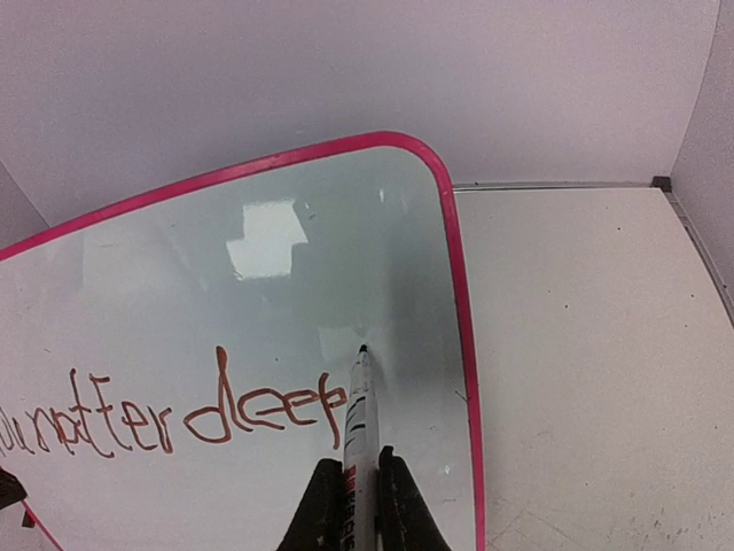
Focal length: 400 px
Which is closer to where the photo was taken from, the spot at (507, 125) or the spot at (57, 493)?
The spot at (57, 493)
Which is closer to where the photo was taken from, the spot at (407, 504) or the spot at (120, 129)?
The spot at (407, 504)
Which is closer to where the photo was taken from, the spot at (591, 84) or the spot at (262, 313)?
The spot at (262, 313)
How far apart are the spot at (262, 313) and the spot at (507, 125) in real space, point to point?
16.5in
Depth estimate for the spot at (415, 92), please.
16.9in
